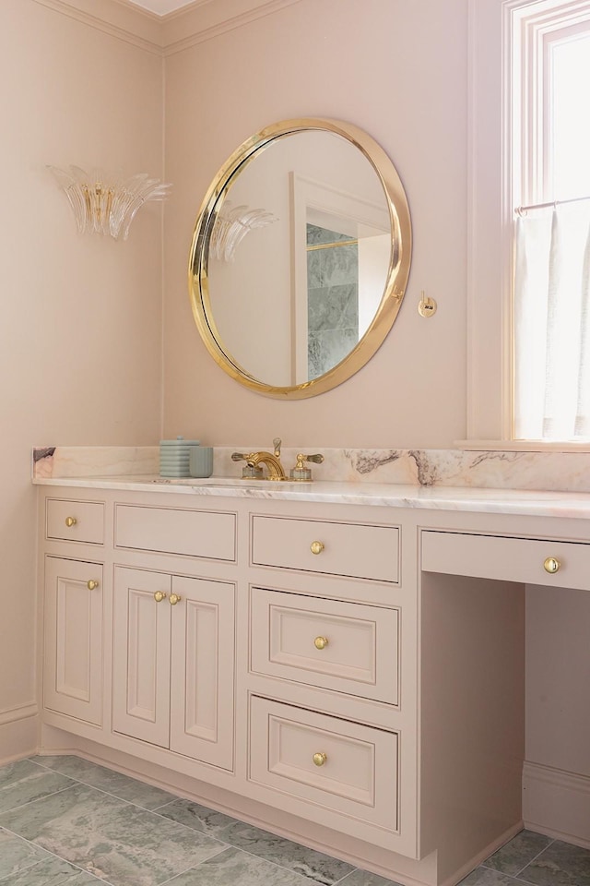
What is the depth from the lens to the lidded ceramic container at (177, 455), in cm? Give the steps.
Edge pixels: (179, 437), (179, 478)
Physical size across the view ≈ 14.1 cm
Size in the image = 478 − 437 = 41 px
Focal length ≈ 820 px
Depth = focal length × physical size ÷ size in the image = 820 × 14.1 ÷ 41 = 282.0 cm
